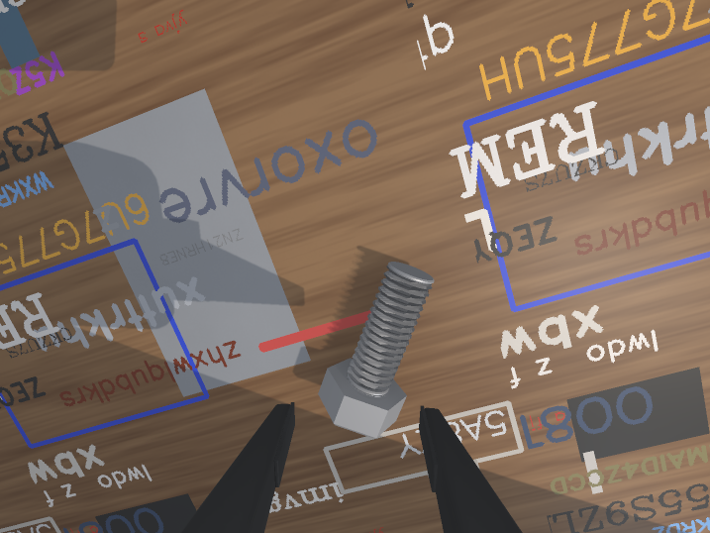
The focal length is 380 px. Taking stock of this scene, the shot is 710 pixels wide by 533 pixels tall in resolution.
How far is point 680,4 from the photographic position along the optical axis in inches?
5.35

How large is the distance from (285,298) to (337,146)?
7.0cm

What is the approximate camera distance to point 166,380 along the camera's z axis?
0.605 feet

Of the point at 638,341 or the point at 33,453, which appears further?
the point at 33,453

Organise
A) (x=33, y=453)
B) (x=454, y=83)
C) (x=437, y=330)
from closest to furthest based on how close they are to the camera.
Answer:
(x=454, y=83) < (x=437, y=330) < (x=33, y=453)

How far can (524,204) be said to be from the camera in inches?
6.11

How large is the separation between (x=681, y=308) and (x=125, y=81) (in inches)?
9.88

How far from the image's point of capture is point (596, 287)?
0.161m

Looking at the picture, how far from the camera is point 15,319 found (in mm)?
182

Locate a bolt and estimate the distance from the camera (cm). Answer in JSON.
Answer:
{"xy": [377, 356], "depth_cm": 15.0}

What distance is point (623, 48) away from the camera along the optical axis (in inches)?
5.52

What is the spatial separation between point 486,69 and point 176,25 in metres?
0.122

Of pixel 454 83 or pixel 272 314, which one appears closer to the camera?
pixel 454 83

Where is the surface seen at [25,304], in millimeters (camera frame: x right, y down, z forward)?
(-157, 18, 179)

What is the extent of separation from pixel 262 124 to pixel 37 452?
20.8 cm

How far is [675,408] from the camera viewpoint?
0.172 meters

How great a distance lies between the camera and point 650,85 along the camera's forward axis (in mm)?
143

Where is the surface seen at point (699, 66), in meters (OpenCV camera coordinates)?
(0.128, -0.074, 0.140)
